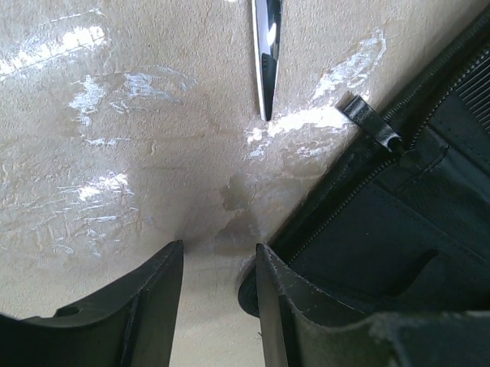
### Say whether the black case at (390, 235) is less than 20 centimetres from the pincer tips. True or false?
true

